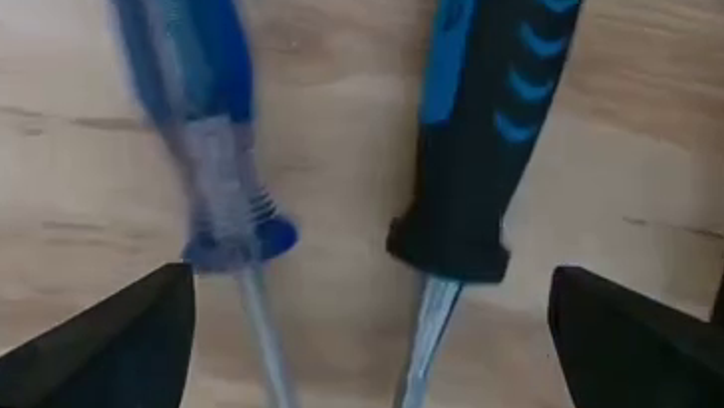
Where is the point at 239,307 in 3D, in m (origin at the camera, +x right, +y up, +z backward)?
(-0.036, -0.030, -0.188)

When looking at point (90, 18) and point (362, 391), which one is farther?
point (362, 391)

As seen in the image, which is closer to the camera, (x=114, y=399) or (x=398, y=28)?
(x=114, y=399)

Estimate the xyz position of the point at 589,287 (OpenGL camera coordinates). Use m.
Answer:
(0.033, -0.012, -0.098)

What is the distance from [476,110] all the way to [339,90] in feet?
0.14

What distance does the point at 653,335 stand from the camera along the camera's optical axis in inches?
3.20

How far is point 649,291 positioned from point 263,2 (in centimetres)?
14.2

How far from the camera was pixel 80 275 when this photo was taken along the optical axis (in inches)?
7.05

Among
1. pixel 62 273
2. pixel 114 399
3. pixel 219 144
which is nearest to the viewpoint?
pixel 114 399

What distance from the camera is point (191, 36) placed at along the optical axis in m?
0.15

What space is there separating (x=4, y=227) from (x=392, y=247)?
0.11 m

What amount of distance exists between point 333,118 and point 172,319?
9.9 cm

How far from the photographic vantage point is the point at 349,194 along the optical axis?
0.18 meters

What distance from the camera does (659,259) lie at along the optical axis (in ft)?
0.66

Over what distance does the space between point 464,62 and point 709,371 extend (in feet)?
0.32

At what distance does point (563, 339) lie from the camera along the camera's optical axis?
103 millimetres

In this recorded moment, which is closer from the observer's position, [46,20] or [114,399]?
[114,399]

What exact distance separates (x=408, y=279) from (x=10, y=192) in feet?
0.38

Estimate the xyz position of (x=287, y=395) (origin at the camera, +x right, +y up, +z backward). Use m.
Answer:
(-0.023, -0.057, -0.193)

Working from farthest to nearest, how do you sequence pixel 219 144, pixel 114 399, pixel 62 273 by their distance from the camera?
pixel 62 273 → pixel 219 144 → pixel 114 399

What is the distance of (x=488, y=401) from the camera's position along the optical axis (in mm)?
202

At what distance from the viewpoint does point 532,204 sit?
0.19 m

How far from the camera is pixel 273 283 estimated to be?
0.614 ft
